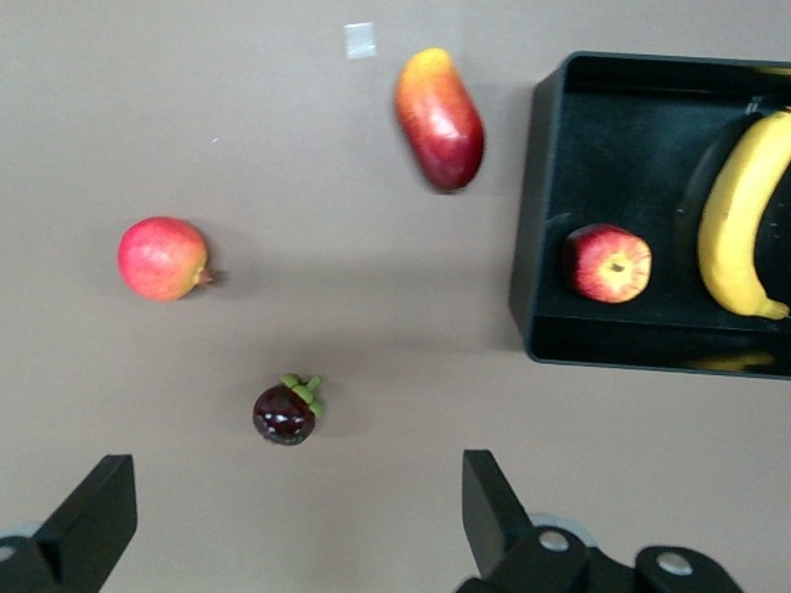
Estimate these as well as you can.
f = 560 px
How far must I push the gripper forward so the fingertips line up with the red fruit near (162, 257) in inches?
12.8 in

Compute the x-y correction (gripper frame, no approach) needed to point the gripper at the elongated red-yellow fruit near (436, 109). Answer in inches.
Right 3.6 in, up 6.2 in

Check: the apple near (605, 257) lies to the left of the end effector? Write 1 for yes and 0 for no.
0

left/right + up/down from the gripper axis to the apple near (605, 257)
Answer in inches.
Right 9.3 in, up 1.3 in

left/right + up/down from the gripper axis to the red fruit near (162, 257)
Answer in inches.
Left 5.6 in, up 1.3 in

